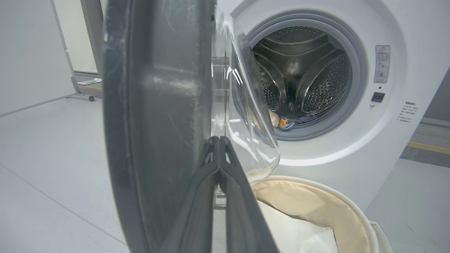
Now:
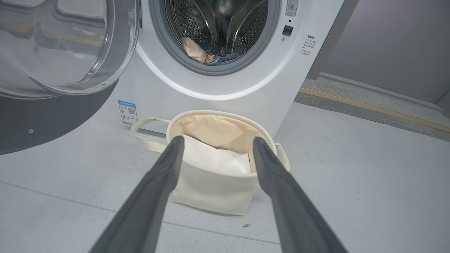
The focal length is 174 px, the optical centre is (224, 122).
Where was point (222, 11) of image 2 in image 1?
[291, 72]
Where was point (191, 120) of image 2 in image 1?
[265, 186]
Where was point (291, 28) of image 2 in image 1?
[382, 94]
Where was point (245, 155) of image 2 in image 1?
[329, 231]
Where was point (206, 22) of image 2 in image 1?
[273, 81]
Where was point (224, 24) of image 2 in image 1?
[293, 82]
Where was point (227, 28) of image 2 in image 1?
[297, 86]
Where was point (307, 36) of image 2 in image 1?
[405, 103]
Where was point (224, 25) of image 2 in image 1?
[293, 83]
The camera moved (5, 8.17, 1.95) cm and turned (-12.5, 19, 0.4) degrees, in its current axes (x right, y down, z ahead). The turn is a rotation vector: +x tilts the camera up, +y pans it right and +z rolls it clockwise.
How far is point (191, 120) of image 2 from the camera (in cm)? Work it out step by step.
Match in image 1: (265, 186)
Lens distortion: small
Corrected for the turn = (265, 186) rotated by (12.5, -19, -0.4) degrees = (206, 144)
Shift in y = 144 − 120 = 24 px
Pixels from centre = 144 − 122 = 22 px
Depth = (focal length × move down − pixels from centre × move ahead) ÷ shift = (174 × 8.17 − 22 × 1.95) ÷ 24 = (1421.58 − 42.9) ÷ 24 = 1378.68 ÷ 24 = 57.4 cm
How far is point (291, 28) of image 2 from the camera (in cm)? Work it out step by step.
Match in image 1: (382, 94)
Lens distortion: too large to triangulate
Depth by eye ≈ 43.5 cm
